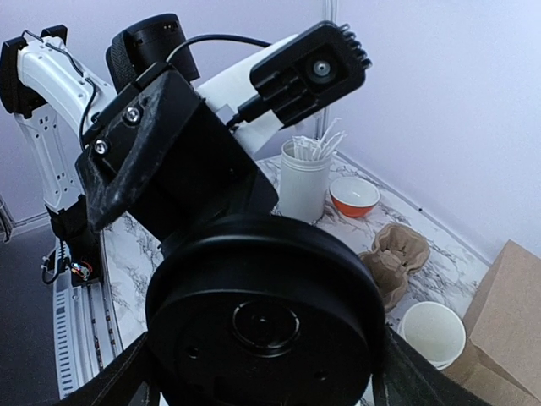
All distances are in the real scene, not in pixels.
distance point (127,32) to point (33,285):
569 mm
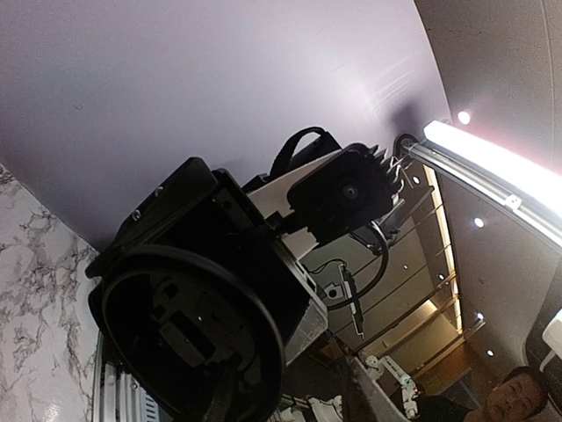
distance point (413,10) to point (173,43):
569 mm
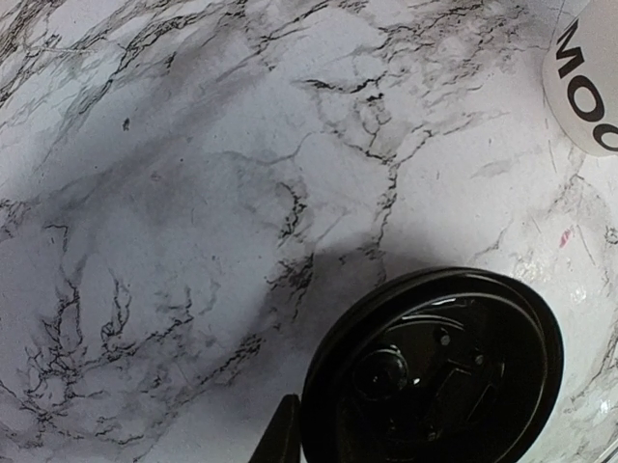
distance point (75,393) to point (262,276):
110 mm
